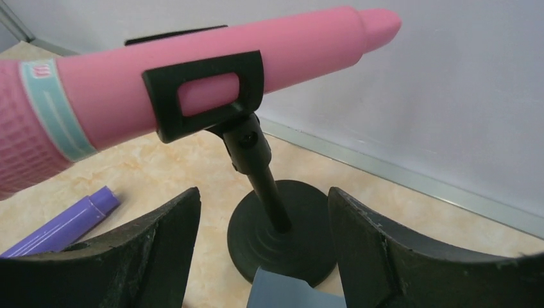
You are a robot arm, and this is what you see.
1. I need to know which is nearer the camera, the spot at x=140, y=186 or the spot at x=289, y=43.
the spot at x=289, y=43
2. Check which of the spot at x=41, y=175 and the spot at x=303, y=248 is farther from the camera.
the spot at x=303, y=248
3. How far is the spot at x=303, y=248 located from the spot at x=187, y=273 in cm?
14.4 centimeters
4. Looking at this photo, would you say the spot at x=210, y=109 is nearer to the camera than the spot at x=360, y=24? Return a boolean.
true
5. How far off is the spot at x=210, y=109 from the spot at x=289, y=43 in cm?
4.3 centimeters
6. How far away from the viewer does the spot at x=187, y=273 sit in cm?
12.4 centimeters
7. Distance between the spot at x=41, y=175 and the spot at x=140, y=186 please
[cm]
26.4 centimeters
